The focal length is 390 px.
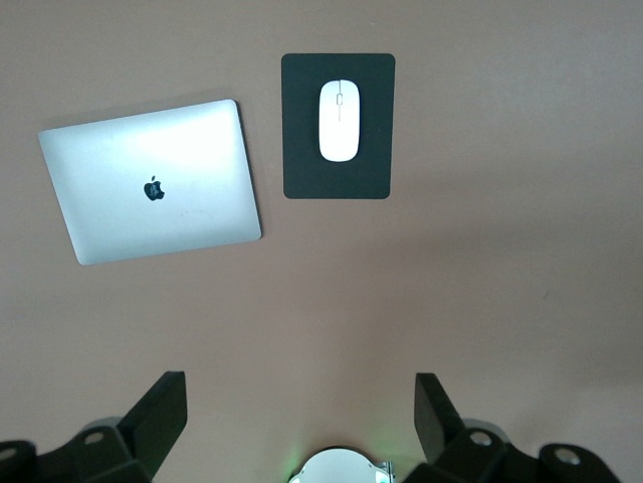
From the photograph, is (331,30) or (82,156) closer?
(331,30)

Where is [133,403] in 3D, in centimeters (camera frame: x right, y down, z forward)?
(-34.7, 28.5, 70.1)

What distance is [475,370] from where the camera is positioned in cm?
68.1

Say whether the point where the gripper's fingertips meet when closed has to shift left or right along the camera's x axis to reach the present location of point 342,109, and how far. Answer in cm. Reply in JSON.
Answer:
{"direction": "right", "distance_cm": 3.5}

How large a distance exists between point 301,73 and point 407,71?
0.15 meters

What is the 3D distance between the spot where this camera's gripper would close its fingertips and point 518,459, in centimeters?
8.7

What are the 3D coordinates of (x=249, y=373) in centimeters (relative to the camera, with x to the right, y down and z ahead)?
(-13.2, 22.5, 68.4)

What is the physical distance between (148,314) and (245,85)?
1.332 ft

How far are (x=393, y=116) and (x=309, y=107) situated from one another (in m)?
0.12

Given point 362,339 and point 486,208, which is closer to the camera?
point 486,208

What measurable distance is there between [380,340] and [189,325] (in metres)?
0.33

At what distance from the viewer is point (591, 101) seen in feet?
1.87

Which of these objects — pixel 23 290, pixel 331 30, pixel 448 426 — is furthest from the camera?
pixel 23 290

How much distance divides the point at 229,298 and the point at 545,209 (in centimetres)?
52.7

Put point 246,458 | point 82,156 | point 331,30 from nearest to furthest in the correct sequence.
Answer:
point 331,30, point 82,156, point 246,458

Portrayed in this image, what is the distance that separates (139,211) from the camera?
23.86 inches

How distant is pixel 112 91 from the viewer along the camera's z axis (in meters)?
0.57

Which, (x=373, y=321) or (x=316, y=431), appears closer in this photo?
(x=373, y=321)

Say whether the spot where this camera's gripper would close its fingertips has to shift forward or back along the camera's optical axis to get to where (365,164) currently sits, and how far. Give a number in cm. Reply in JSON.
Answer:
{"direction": "forward", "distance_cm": 42.9}

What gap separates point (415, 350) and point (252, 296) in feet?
0.96

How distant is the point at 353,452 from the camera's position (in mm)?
713

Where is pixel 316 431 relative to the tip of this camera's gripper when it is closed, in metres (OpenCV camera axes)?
(-0.004, 0.278, 0.549)

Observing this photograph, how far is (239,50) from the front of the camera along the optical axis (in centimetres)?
55.6

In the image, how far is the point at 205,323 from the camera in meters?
0.66

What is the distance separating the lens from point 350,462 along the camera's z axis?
0.71m

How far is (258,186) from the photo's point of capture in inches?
23.74

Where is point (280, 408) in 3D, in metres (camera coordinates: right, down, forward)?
(-0.079, 0.293, 0.702)
